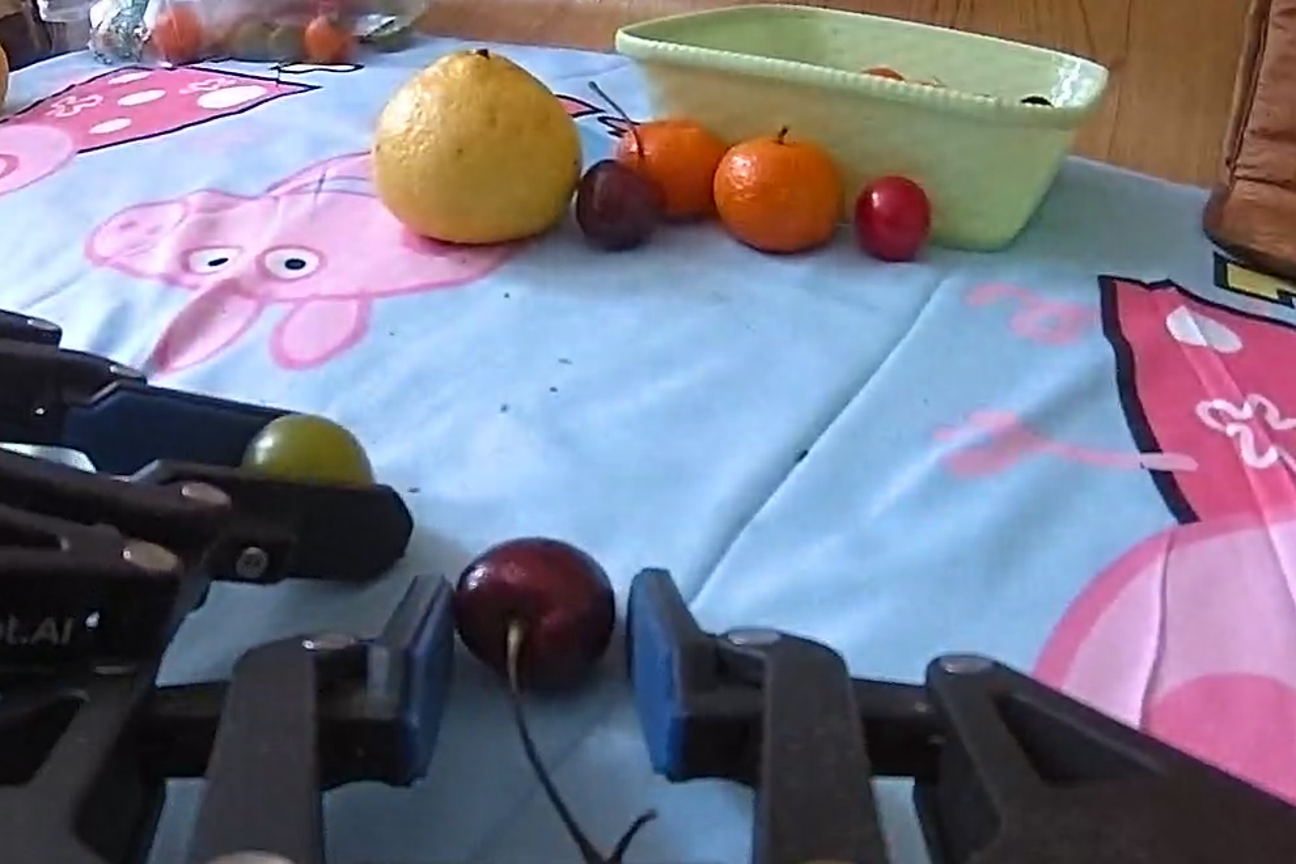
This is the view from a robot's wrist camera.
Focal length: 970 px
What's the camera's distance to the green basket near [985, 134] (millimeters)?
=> Looks like 215 millimeters.
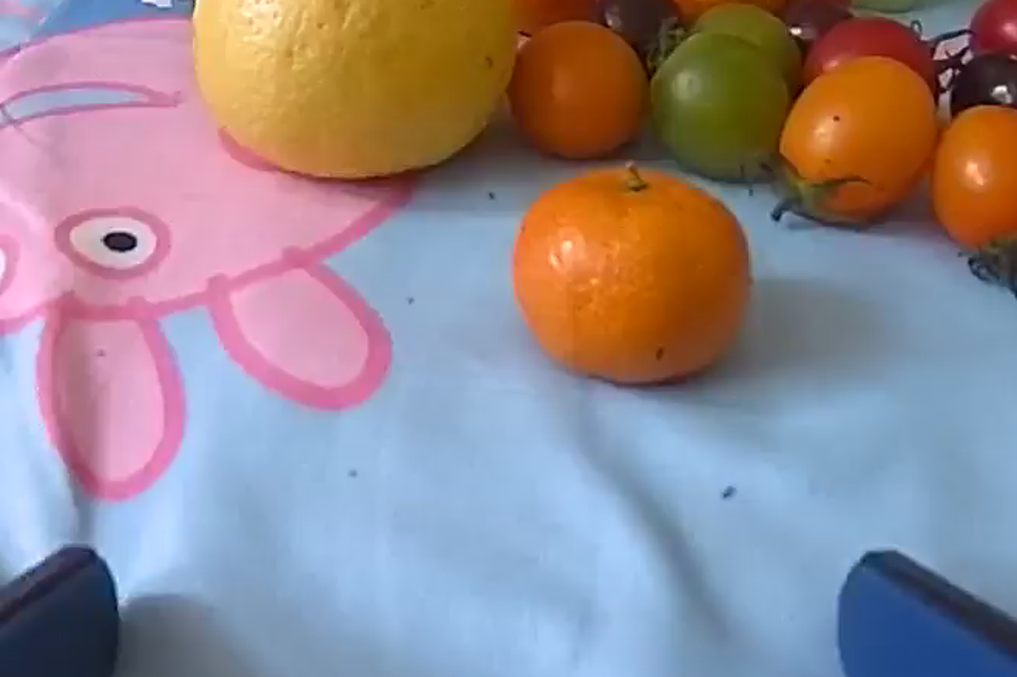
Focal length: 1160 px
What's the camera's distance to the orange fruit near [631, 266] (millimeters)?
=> Looks like 149 millimeters.
